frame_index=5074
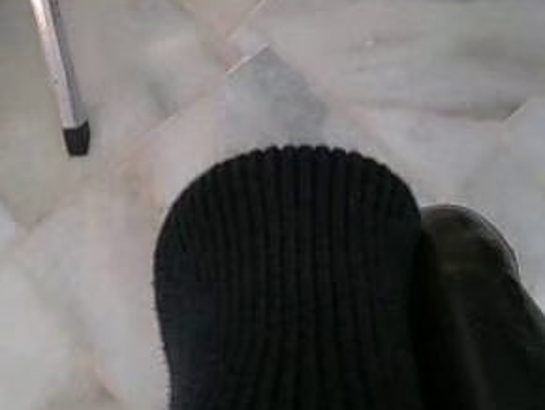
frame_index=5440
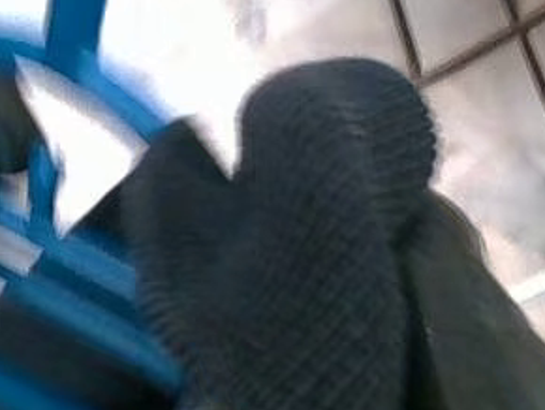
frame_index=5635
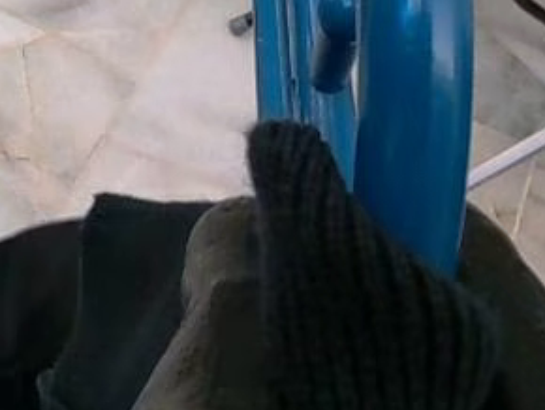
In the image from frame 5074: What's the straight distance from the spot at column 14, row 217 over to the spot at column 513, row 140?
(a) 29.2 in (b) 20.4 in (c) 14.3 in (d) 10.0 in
b
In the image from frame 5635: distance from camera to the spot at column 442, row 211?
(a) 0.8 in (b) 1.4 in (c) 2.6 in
c
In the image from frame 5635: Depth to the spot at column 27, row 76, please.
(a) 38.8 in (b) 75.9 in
a
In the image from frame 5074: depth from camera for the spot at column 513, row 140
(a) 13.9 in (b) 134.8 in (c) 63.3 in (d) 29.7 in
d
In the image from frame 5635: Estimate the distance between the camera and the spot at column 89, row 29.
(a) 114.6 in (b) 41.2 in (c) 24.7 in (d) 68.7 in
b
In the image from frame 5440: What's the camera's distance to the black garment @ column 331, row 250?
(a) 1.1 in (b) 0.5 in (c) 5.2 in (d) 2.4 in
d
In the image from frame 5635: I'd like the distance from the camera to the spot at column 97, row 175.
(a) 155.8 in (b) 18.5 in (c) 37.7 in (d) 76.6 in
c
